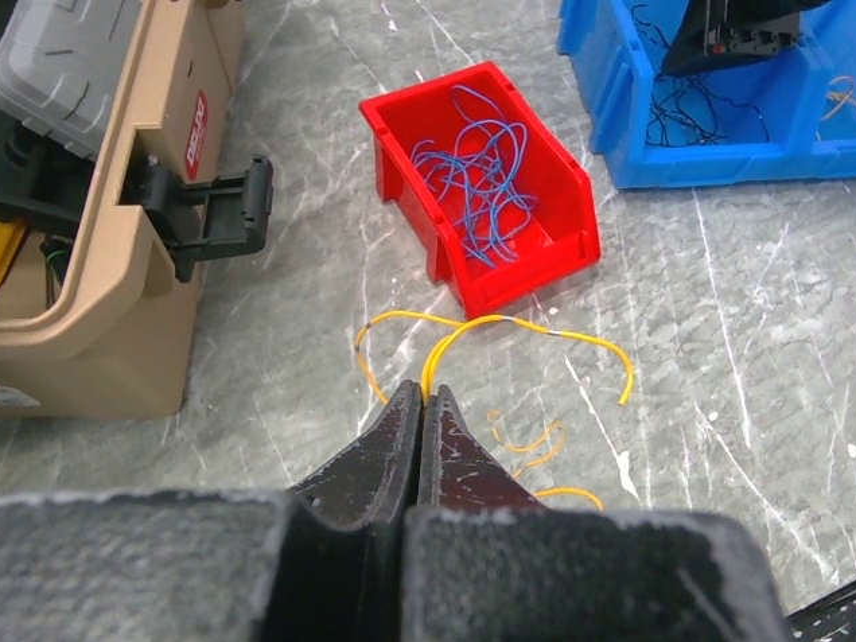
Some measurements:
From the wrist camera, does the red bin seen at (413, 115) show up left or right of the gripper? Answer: Left.
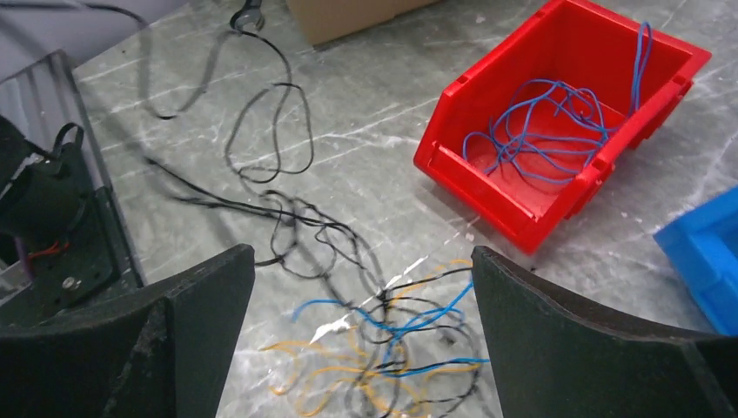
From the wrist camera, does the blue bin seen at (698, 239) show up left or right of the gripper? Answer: Right.
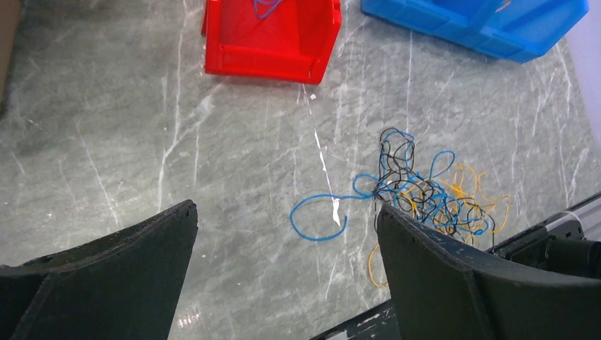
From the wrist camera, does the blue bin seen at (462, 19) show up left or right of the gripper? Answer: Right.
